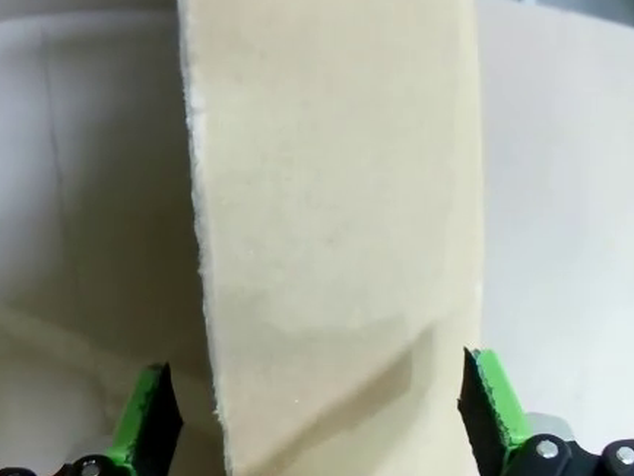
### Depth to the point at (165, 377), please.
Around 0.135 meters.

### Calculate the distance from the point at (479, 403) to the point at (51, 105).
0.185 meters

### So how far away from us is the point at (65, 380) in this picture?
The point at (65, 380) sits about 0.209 meters away.

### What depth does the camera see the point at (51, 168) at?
Roughly 0.194 meters from the viewpoint.

